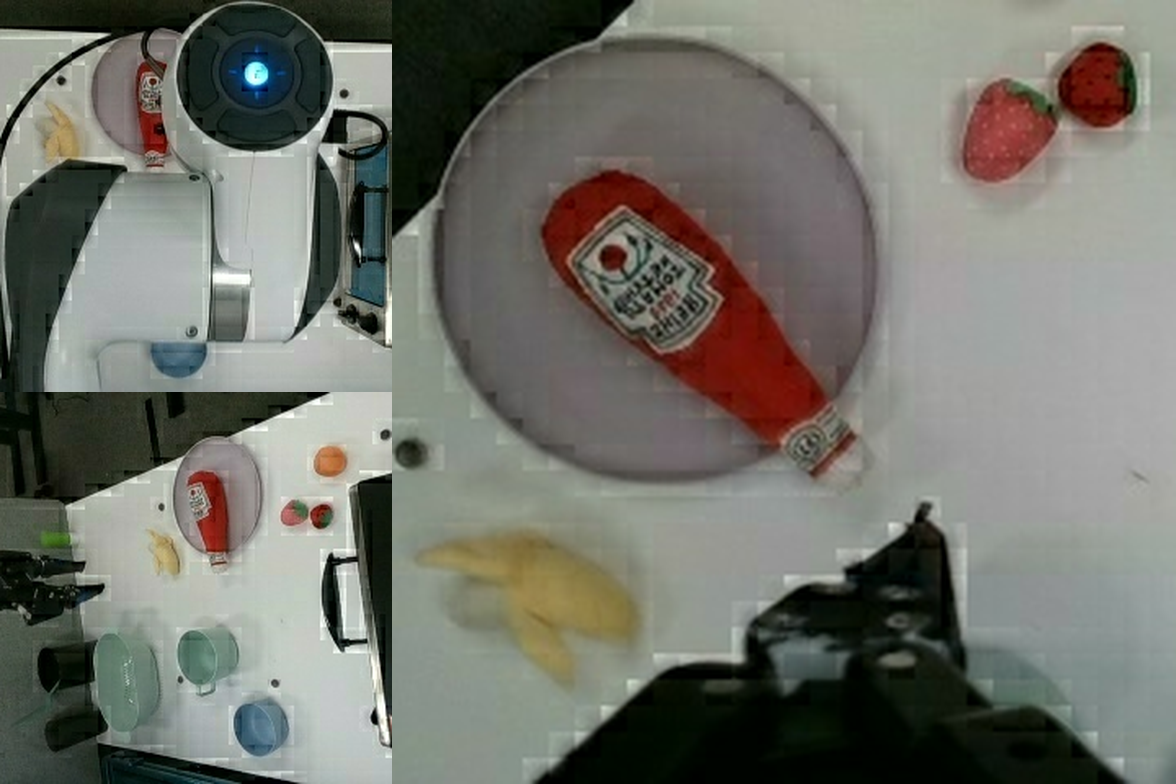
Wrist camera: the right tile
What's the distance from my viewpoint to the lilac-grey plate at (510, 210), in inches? The depth is 21.5 inches.
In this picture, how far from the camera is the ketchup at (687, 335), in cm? 51.5 centimeters or so.
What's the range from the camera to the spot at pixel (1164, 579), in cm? Close to 55.5 centimeters.
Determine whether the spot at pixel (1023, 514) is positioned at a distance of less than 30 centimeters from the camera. no
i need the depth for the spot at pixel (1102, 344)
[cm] I'd say 55.8 centimeters.
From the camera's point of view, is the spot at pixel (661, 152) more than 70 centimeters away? no
